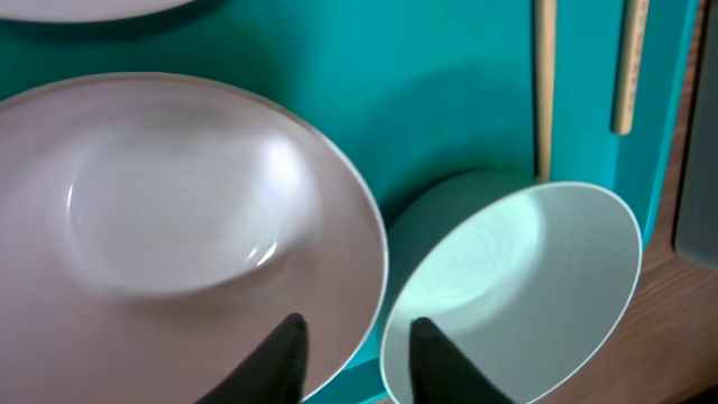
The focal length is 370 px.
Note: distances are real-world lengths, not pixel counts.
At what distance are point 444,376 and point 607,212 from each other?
0.132m

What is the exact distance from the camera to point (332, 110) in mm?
141

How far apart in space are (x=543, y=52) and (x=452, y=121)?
0.047 meters

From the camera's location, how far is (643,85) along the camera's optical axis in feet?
0.563

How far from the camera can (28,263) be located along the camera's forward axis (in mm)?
117

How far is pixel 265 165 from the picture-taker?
0.132 metres

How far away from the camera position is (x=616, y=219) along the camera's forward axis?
15.5 cm

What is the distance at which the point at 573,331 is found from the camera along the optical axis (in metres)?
0.182

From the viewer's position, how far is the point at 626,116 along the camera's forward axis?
0.580ft

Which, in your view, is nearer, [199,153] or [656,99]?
[199,153]

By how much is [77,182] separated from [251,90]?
0.064m

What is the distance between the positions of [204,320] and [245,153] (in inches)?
2.82

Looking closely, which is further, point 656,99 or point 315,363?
point 656,99

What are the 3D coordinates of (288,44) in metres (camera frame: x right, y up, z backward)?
(-0.025, 0.056, -0.128)

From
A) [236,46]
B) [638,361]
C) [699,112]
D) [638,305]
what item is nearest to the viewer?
[236,46]

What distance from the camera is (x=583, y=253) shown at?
0.176m

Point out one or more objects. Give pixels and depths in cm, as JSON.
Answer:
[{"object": "pale blue-grey bowl", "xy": [516, 279], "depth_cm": 20.1}, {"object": "small white bowl", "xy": [168, 213], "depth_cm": 13.4}]

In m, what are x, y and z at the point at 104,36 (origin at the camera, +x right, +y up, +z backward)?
(-0.080, 0.052, -0.113)
